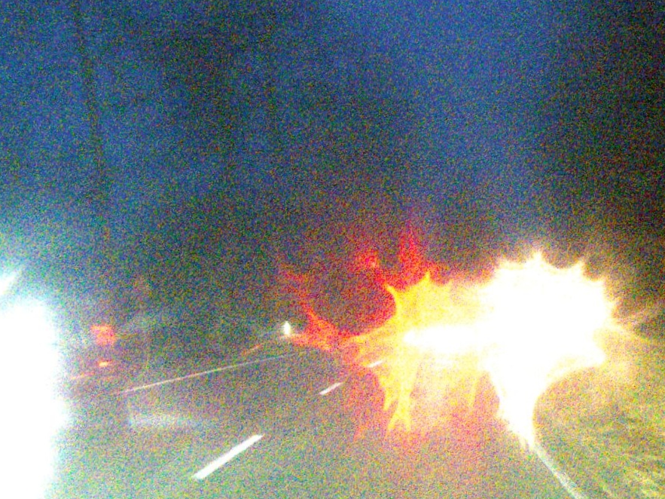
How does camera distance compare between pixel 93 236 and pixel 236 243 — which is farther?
pixel 236 243

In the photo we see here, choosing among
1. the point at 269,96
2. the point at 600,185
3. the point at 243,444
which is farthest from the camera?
the point at 269,96

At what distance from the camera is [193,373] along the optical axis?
28.7m

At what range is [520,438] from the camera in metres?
14.8

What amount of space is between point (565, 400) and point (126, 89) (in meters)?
23.1

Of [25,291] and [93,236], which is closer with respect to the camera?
[25,291]

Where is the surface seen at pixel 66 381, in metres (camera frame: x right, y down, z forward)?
(-2.29, 1.09, 10.67)

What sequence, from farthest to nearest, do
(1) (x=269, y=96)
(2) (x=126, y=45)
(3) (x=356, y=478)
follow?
(1) (x=269, y=96) → (2) (x=126, y=45) → (3) (x=356, y=478)

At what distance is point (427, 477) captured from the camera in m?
10.9

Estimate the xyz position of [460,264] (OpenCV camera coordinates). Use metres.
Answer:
(2.98, 0.33, 28.17)

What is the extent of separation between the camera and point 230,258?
2148 inches

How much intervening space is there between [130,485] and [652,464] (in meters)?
4.64

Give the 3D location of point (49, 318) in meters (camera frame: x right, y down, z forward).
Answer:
(-2.77, 0.65, 12.14)

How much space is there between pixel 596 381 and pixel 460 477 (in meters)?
11.0

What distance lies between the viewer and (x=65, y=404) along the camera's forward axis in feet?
35.0

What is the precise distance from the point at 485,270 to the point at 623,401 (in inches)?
386

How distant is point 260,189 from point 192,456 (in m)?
47.0

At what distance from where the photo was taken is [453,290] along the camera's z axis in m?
28.0

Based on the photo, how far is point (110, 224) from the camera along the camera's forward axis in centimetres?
3672

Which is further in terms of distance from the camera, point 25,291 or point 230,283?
point 230,283

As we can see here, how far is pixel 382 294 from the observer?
92.6ft

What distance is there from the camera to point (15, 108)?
36.1 m

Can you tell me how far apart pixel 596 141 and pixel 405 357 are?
492 inches
